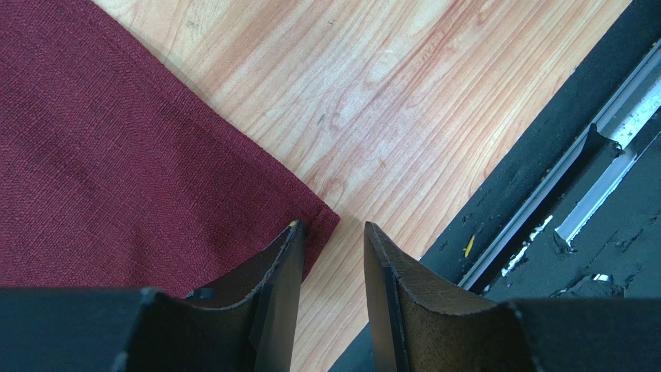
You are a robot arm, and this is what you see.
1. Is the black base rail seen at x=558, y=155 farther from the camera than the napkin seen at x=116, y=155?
Yes.
